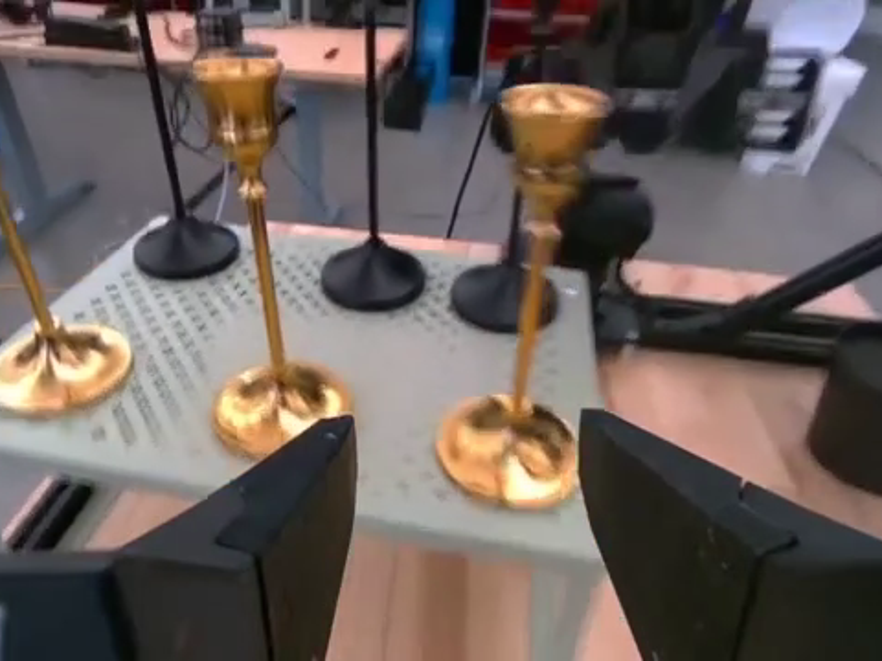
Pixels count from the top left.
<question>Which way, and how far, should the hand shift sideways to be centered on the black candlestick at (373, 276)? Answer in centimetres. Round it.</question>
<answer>4 left</answer>
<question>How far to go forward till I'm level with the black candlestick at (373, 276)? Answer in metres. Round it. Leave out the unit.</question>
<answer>0.26</answer>
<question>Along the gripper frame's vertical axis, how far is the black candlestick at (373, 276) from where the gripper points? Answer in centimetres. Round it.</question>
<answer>4 down</answer>
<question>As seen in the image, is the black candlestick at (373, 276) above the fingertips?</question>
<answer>yes</answer>
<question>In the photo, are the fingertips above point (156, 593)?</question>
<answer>yes</answer>
